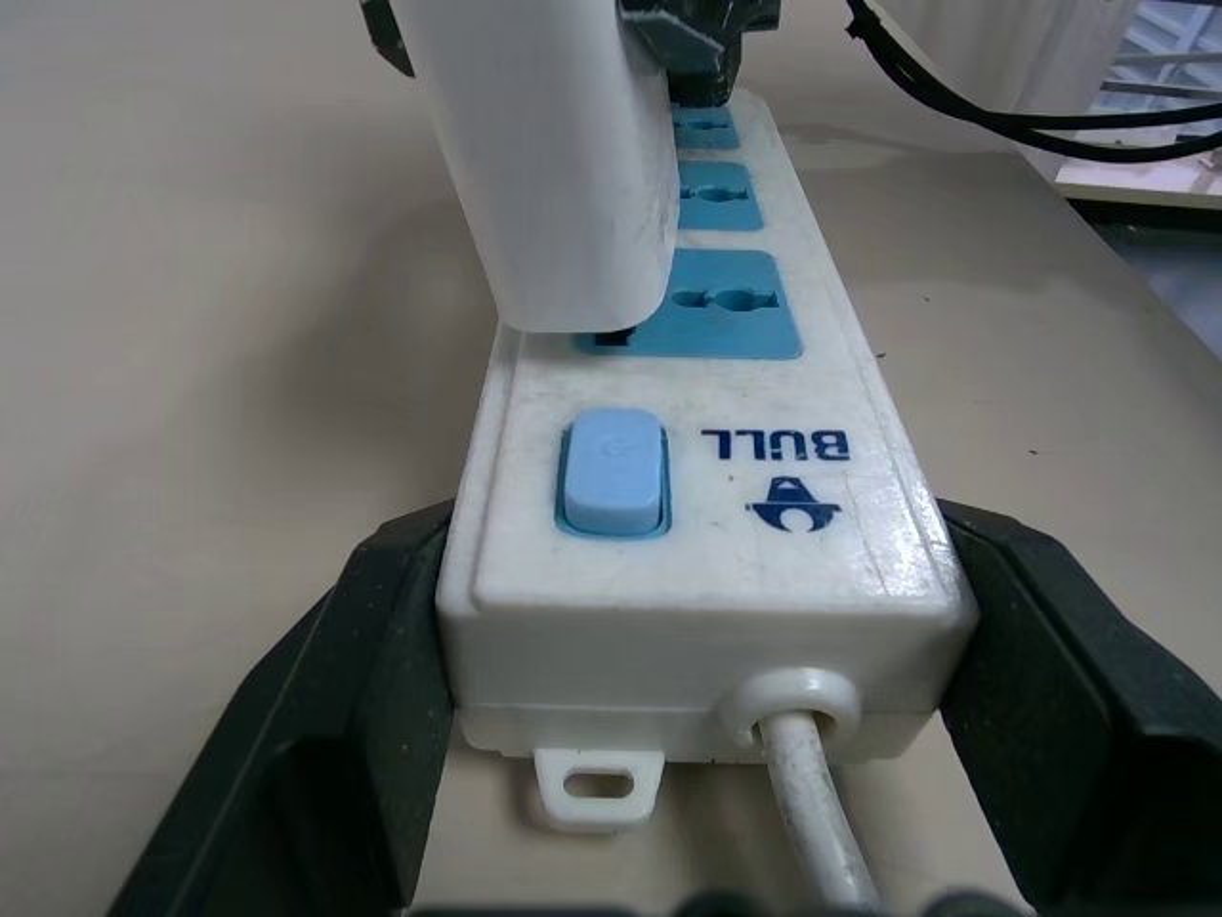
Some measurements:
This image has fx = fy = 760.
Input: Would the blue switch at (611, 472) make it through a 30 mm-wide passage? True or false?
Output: True.
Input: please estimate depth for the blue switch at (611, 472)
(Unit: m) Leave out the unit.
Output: 0.09
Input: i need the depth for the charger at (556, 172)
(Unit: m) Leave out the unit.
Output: 0.08
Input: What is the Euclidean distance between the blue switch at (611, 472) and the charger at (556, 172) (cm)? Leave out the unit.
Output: 3
